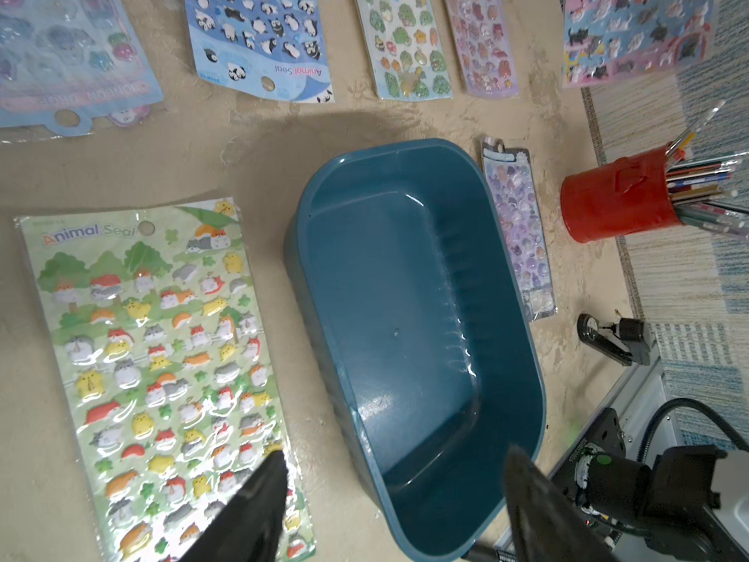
Input: Work out how far left or right the panda sheet at (x=252, y=23) is from the claw. In m, please. No need to be exact.
Output: 0.10 m to the left
Input: Work out how far left or right the red cup at (x=616, y=201) is from the claw. In m, please. No need to be exact.
Output: 0.26 m to the right
Input: From the camera, how far is the red cup at (x=616, y=201)? In m, please. No need to be exact.
Output: 0.40 m
